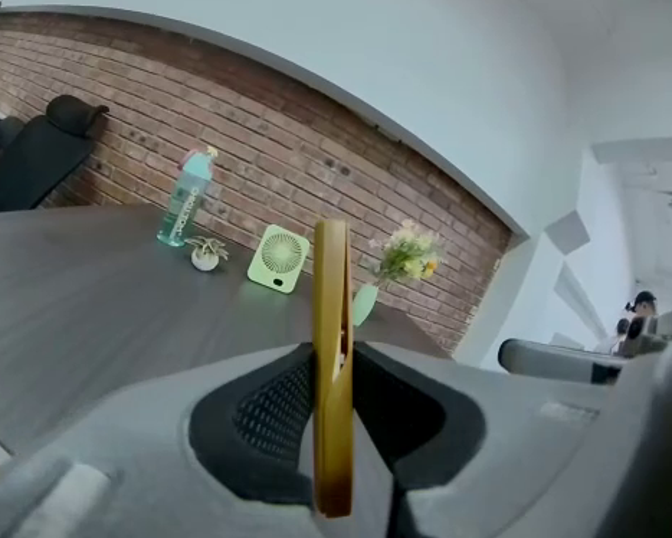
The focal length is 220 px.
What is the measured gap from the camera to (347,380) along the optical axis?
4.08 inches

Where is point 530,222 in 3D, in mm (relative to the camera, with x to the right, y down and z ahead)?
(1072, -223, 938)

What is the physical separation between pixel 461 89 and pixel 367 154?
0.525 meters

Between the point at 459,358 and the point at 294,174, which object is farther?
the point at 459,358

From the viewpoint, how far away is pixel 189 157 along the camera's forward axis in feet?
1.418

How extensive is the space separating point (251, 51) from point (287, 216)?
641 millimetres

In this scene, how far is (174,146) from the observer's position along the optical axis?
63.0cm

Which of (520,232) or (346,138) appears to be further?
(520,232)

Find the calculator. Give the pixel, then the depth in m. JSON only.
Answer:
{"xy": [330, 305], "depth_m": 0.110}

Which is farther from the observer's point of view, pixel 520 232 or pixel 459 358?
pixel 459 358

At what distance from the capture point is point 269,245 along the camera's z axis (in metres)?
0.578

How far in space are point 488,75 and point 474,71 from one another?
10.4cm

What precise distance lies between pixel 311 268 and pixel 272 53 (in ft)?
2.673

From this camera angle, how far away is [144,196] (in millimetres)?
654

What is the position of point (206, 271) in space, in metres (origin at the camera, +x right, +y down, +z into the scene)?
(-0.308, 0.012, 0.478)

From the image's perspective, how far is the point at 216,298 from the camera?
0.405 m

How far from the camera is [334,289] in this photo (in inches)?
4.38

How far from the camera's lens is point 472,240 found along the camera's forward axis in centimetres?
103.1
